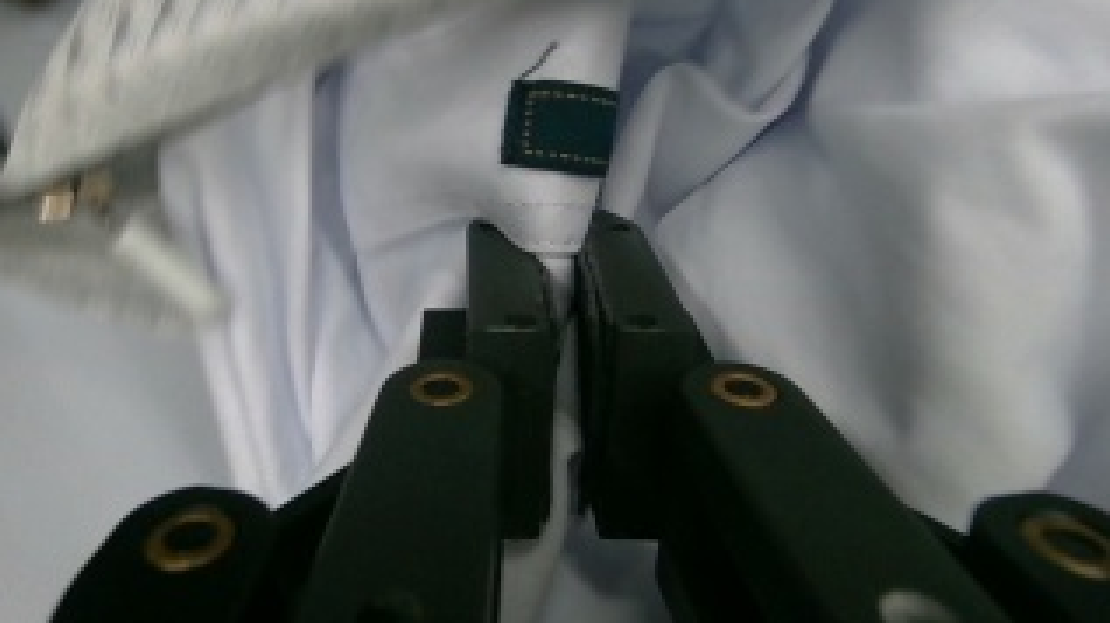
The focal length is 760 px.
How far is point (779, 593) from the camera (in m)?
0.051
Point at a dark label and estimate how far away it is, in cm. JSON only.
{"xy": [565, 124], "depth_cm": 9.3}
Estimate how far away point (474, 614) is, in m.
0.047
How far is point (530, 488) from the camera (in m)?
0.078
